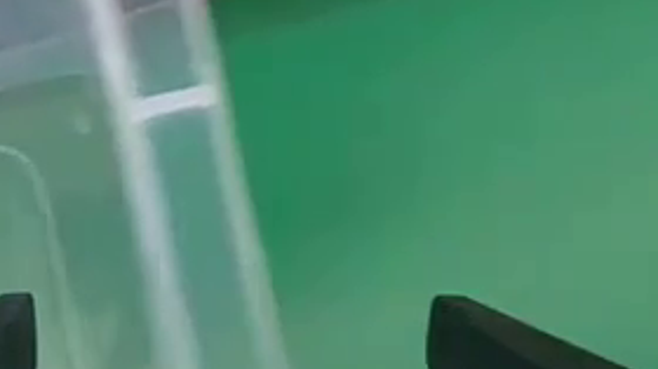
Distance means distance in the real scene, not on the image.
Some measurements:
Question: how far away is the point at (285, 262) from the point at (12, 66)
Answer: 10.2 centimeters

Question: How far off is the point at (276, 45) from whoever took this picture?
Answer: 23.1 centimeters

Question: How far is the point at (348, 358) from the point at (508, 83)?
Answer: 9.5 centimeters

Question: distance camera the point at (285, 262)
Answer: 23.3 centimeters

